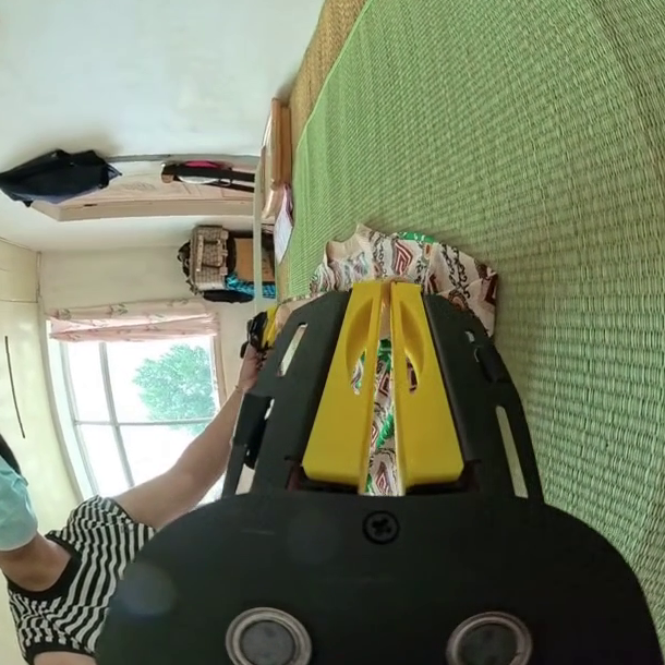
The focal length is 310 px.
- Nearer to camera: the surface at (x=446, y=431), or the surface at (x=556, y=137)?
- The surface at (x=446, y=431).
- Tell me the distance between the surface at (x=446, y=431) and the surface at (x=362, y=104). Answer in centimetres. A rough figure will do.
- 44 cm.
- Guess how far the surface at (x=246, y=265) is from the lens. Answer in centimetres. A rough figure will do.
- 257 cm.
